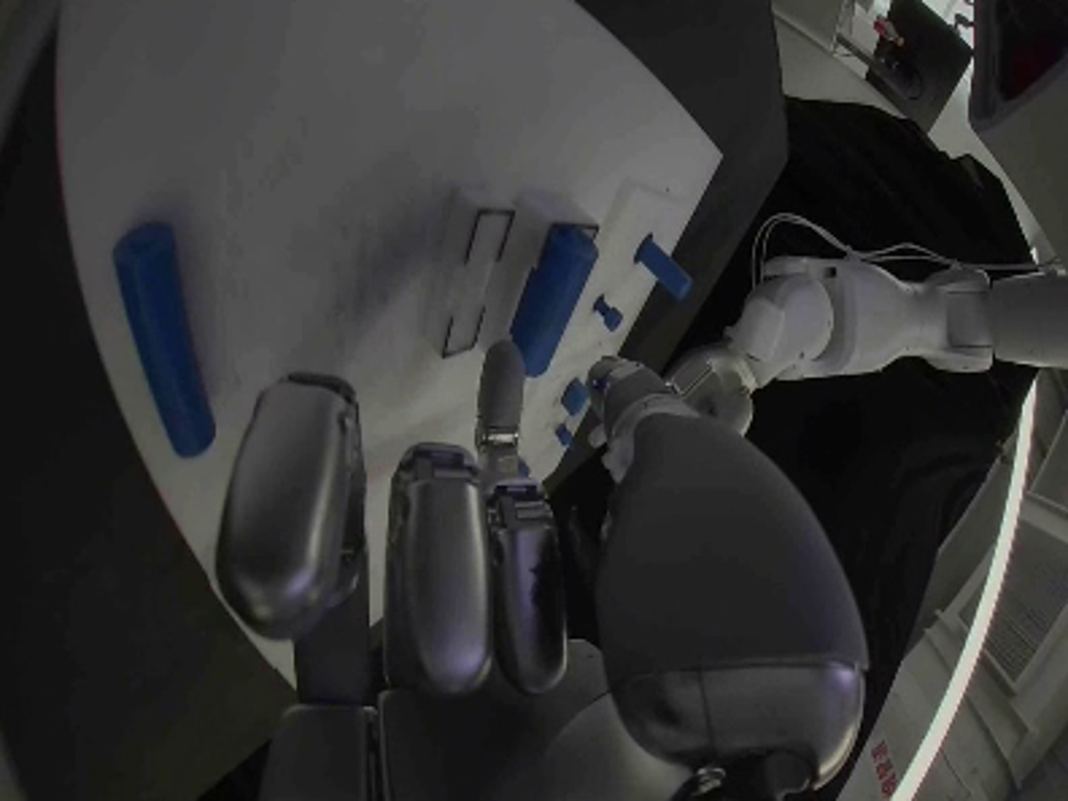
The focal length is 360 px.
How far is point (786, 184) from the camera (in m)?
0.975
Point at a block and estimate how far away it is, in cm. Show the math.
Location: (551, 298)
Endpoints: (527, 286), (574, 307)
Size in the image = √((574 − 527)² + (307 − 286)²) = 51 px
Physical size ≈ 2.2 cm
Distance from the camera = focal length × physical size ÷ size in the image = 360 × 2.2 ÷ 51 = 15.5 cm
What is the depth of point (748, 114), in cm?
26.7
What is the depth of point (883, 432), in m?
0.883
